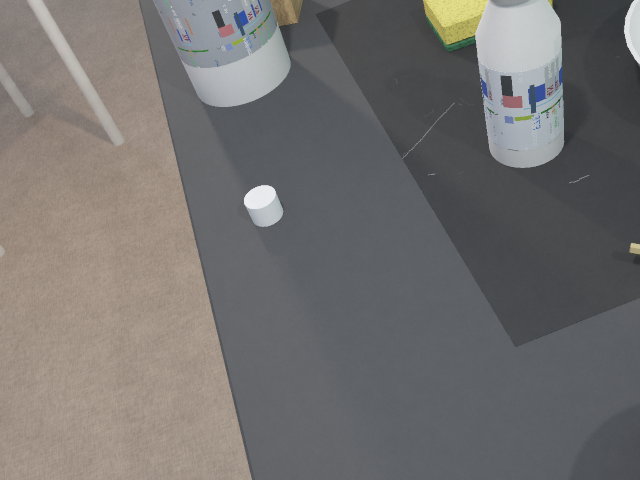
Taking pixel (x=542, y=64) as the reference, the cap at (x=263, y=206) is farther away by 7.0 centimeters.
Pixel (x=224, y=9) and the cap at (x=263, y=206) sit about 16.9 centimeters from each other.
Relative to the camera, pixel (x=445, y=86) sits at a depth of 55.3 centimeters.
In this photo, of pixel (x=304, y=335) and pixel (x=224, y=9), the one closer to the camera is pixel (x=304, y=335).
